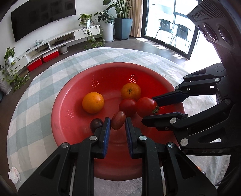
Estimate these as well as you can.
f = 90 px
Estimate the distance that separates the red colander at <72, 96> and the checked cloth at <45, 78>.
21.4 cm.
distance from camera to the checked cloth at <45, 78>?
25.0 cm.
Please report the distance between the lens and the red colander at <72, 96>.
14.8 cm.
